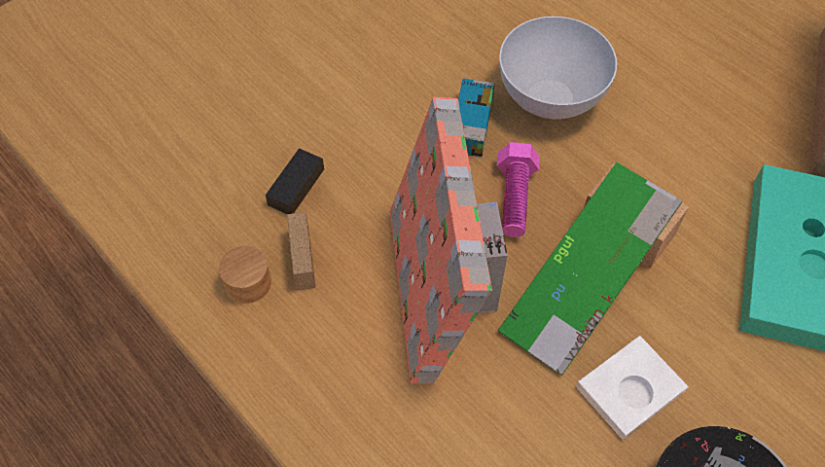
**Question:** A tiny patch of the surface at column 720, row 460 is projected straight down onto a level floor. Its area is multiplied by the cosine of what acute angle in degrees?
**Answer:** 44 degrees.

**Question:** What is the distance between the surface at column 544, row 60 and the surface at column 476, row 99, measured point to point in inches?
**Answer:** 3in.

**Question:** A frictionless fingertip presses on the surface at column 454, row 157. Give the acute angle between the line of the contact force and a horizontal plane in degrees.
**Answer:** 77 degrees.

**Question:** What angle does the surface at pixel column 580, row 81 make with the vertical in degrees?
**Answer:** 46 degrees.

